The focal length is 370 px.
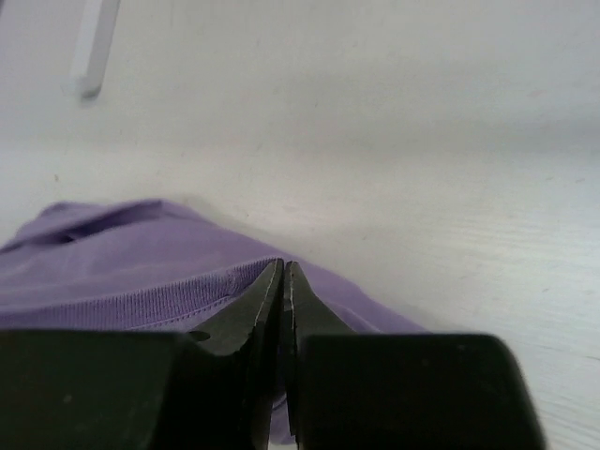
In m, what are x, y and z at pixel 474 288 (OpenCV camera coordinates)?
(0.100, 0.033, 0.210)

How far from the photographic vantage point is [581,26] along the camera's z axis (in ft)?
0.69

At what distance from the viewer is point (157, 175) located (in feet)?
1.11

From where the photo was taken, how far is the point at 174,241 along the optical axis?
0.867 feet

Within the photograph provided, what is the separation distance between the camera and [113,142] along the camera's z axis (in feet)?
1.23

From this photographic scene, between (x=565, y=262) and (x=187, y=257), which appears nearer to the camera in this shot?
(x=565, y=262)

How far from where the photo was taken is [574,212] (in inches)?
7.68

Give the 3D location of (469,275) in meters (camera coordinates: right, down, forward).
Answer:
(0.098, 0.026, 0.212)

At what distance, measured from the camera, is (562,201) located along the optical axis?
19.8 centimetres

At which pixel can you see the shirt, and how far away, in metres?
(122, 272), 0.258 metres

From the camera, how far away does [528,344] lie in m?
0.19

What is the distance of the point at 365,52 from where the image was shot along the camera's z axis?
26.7 centimetres

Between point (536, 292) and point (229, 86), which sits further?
point (229, 86)

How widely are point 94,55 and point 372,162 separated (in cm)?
33.9

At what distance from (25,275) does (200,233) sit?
0.14 m

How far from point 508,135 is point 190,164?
9.65 inches

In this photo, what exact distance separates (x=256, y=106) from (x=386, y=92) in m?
0.11
